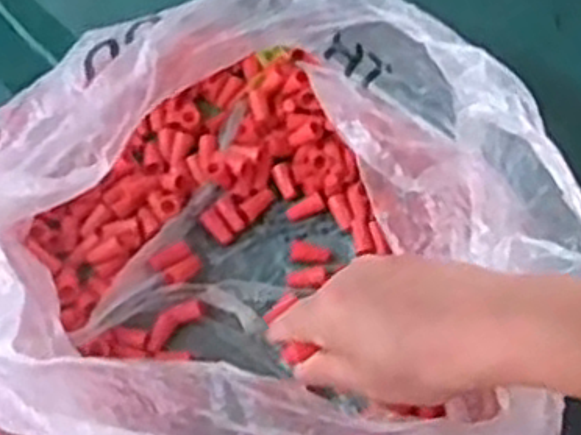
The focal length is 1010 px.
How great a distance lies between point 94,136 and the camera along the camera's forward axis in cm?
56.7

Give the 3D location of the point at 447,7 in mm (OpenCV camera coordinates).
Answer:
(111, -147, 707)

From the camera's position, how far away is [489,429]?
17.79 inches

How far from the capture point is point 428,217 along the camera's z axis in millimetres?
584

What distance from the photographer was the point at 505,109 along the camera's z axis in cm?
51.4

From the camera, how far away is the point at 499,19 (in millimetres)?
691

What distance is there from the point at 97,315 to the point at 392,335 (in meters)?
0.20

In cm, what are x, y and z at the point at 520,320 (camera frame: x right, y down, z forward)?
(10.2, 4.5, 43.6)

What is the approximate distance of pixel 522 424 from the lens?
0.47m

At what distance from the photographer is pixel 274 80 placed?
64.5 centimetres

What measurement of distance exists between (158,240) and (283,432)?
0.626 ft

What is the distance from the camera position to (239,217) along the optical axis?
2.028 ft

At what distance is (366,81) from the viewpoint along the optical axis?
631mm

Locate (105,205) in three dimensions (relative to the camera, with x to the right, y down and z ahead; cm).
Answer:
(-10.8, -0.7, 61.8)
